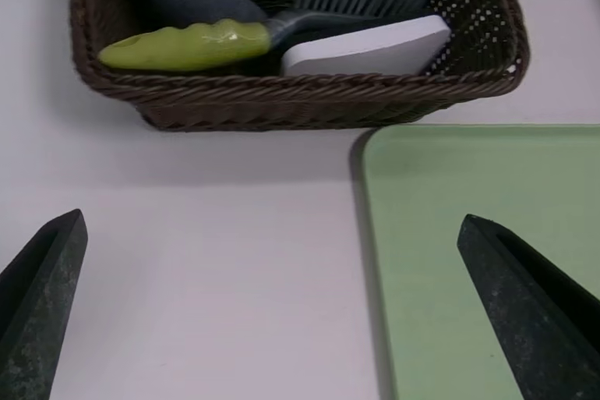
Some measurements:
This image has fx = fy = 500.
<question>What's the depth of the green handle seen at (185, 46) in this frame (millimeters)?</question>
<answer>~317 millimeters</answer>
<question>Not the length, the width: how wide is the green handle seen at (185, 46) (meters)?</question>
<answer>~0.027 meters</answer>
